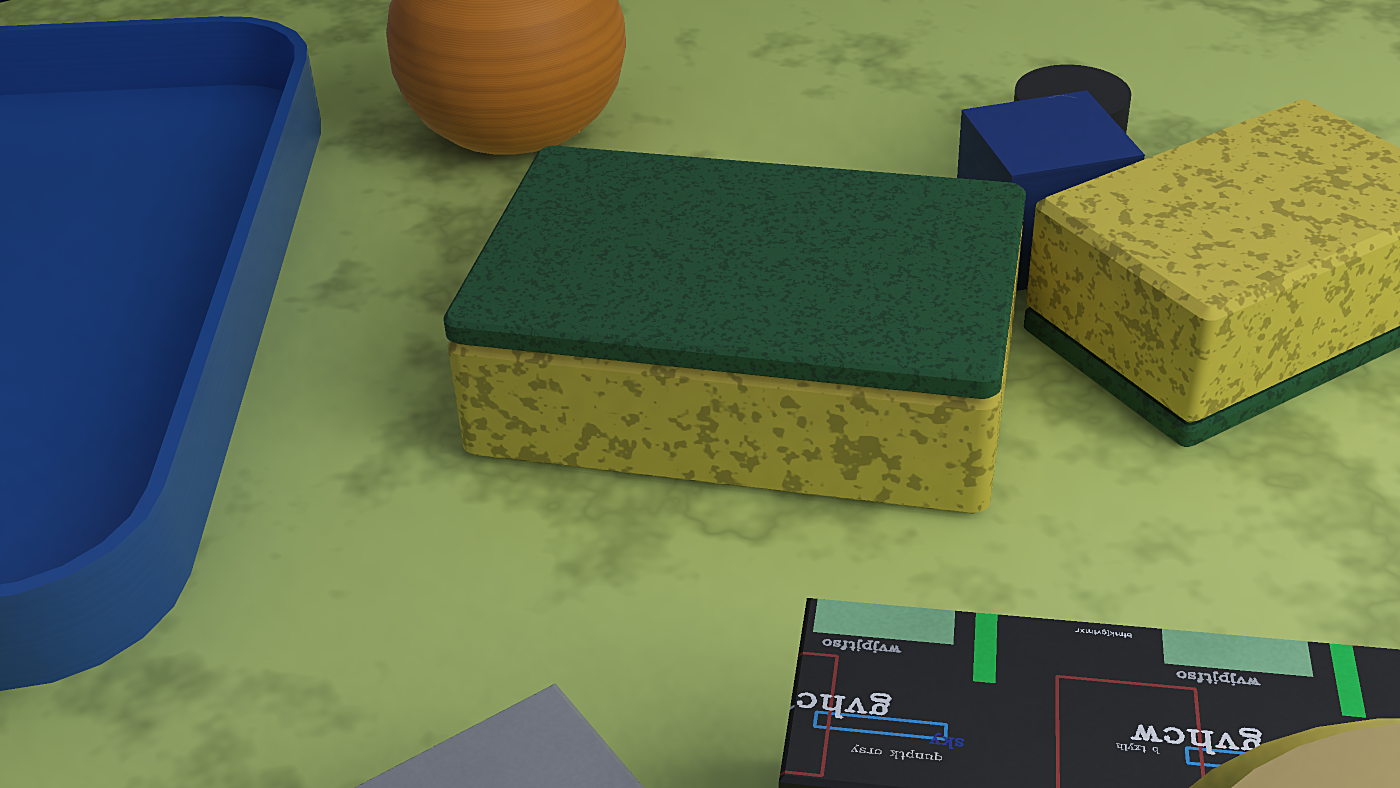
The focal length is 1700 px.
**If I'm looking through this camera, how far away is the sponge near 1225,269 (cm)?**
From the viewpoint of this photo, the sponge near 1225,269 is 35.7 centimeters away.

**what's the real distance pixel 814,519 to the sponge near 1225,269
(Unit: cm)**
The vector from pixel 814,519 to the sponge near 1225,269 has a length of 10.1 centimeters.

**What's the z-distance of pixel 752,755 from the camera (cm)?**
The range from the camera to pixel 752,755 is 30.5 centimeters.

**Give me the range from the camera to pixel 483,66. (Unit: cm)**
The depth of pixel 483,66 is 43.8 centimeters.

**depth from camera for pixel 827,649
(Unit: cm)**
Pixel 827,649 is at a depth of 26.9 centimeters.

**Do you think pixel 814,519 or pixel 867,661 is closer to the camera?**
Looking at pixel 814,519 and pixel 867,661, what sits nearer the lens is pixel 867,661.

